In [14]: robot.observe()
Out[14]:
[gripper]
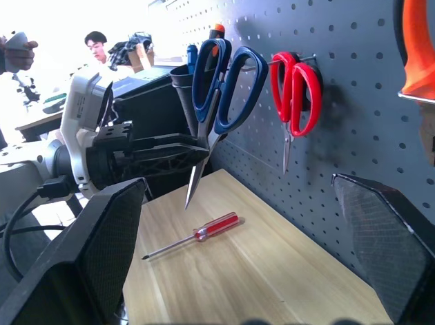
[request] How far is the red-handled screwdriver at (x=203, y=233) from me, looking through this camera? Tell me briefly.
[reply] Maybe 480 mm.
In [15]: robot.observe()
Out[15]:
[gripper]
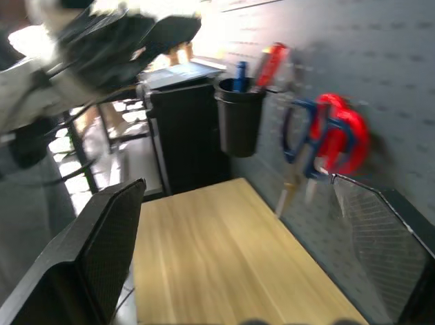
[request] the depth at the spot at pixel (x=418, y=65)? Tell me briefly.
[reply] It's 219 mm away.
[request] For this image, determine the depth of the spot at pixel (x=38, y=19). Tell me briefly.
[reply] I'd estimate 205 mm.
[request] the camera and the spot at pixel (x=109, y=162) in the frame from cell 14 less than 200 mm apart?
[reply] no
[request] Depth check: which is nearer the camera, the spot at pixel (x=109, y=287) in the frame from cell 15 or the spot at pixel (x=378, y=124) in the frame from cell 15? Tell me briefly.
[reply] Going with the spot at pixel (x=109, y=287) in the frame from cell 15.
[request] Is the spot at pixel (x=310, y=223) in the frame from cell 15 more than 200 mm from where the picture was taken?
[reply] yes
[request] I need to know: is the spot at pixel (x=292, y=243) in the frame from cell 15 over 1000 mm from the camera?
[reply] no
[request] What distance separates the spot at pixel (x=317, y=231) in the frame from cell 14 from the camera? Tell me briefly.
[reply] It's 403 mm away.
